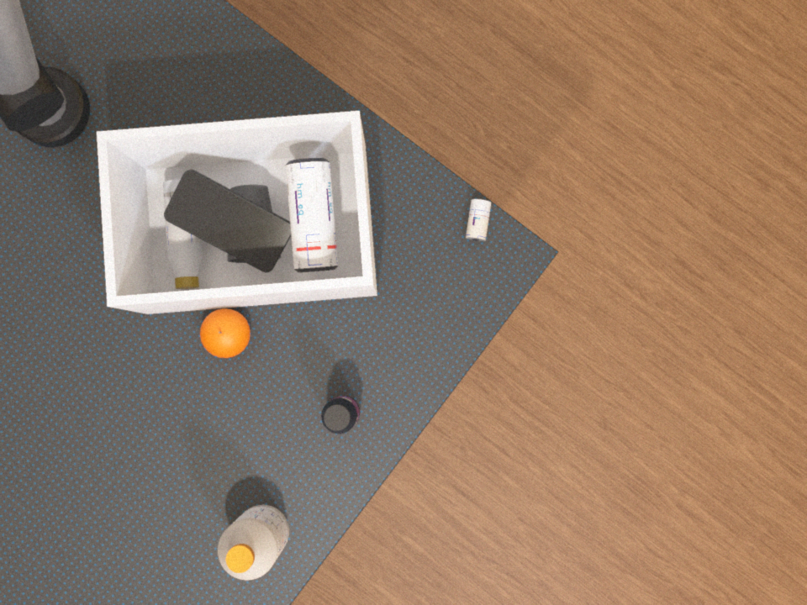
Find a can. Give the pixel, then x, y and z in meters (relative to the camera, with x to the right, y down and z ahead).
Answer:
(311, 214), at (-0.109, -0.104, 1.128)

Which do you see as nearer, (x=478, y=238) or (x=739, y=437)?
(x=478, y=238)

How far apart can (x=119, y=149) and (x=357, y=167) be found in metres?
0.292

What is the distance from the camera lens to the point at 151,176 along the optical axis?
4.116 ft

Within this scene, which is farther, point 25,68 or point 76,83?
point 76,83

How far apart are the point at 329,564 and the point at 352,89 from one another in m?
1.070

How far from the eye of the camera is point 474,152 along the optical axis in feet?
7.141

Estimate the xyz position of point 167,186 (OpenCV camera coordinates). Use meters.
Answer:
(-0.299, -0.147, 1.213)

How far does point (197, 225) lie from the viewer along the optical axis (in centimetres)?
115.9

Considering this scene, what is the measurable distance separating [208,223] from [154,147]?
4.31 inches

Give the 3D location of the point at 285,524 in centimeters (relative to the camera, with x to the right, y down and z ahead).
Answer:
(-14.9, 28.1, 120.7)

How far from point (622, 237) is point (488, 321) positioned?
3.317 ft

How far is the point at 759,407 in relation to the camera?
7.021ft

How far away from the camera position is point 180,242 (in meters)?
1.205

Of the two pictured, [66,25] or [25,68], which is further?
[66,25]

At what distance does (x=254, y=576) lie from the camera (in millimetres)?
1100

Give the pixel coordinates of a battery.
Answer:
[478,219]

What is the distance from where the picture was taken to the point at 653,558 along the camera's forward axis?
2.119m

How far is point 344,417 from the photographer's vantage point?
111.4 centimetres
